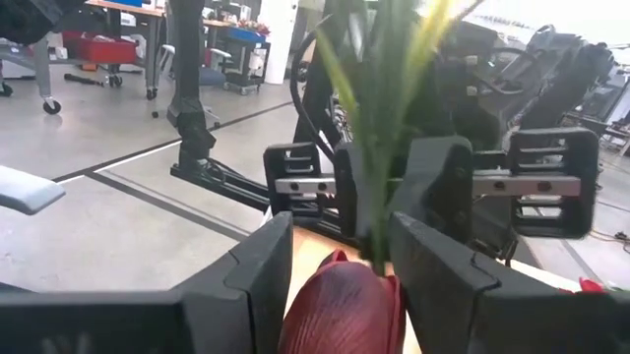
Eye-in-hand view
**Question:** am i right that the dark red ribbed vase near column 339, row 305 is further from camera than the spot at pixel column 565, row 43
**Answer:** nope

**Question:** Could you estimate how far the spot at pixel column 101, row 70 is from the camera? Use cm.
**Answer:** 376.3

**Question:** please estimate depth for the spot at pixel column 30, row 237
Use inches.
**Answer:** 58.0

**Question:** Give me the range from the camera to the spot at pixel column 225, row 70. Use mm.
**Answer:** 4595

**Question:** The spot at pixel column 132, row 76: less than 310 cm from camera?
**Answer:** nope

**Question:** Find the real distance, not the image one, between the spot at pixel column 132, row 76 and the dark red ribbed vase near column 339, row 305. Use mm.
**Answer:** 5151

